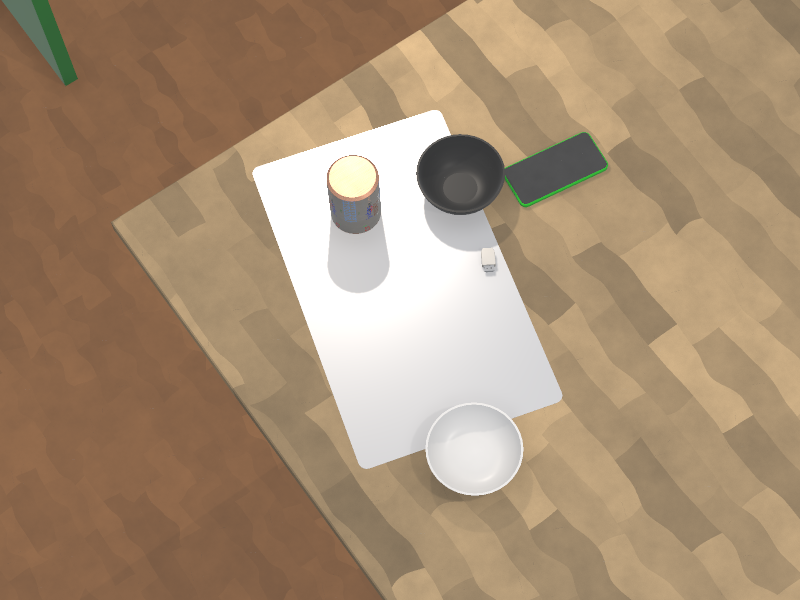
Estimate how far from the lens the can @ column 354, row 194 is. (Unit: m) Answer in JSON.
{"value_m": 2.24}
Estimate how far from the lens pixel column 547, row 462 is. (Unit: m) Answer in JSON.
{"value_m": 2.19}
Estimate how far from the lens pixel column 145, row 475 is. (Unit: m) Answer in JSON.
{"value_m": 3.13}
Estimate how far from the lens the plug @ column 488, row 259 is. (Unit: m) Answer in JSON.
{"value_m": 2.31}
